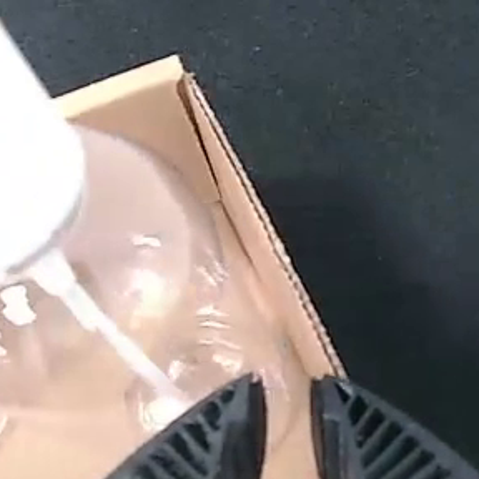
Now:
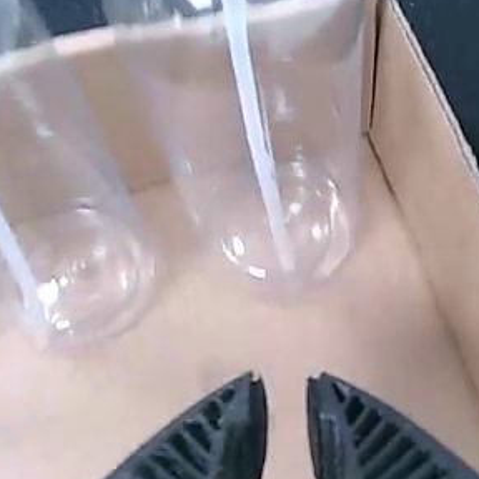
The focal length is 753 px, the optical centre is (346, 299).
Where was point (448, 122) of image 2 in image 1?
[259, 217]
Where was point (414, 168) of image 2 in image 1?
[256, 248]
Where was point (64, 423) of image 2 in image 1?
out of view
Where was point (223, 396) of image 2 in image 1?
on the gripper
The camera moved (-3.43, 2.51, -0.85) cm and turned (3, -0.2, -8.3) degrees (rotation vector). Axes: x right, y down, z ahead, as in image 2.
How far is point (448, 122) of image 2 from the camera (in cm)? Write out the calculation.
Match in image 1: (259, 217)
Lens distortion: small
With the camera's turn undone = (259, 217) rotated by (-3, 0.2, 8.3) degrees = (272, 245)
Disparity in x = 272 - 448 = -176 px
Pixels from centre = 272 - 346 = -74 px
Depth = (focal length × move right - pixels from centre × move ahead) / disparity = (753 × (-3.43) - (-74) × (-0.85)) / (-176) = (-2582.79 - 62.9) / (-176) = -2645.69 / (-176) = 15.0 cm
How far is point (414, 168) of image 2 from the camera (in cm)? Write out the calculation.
Match in image 1: (256, 248)
Lens distortion: small
With the camera's turn undone = (256, 248) rotated by (-3, 0.2, 8.3) degrees = (264, 275)
Disparity in x = 264 - 414 = -150 px
Pixels from centre = 264 - 346 = -82 px
Depth = (focal length × move right - pixels from centre × move ahead) / disparity = (753 × (-3.43) - (-82) × (-0.85)) / (-150) = (-2582.79 - 69.7) / (-150) = -2652.49 / (-150) = 17.7 cm
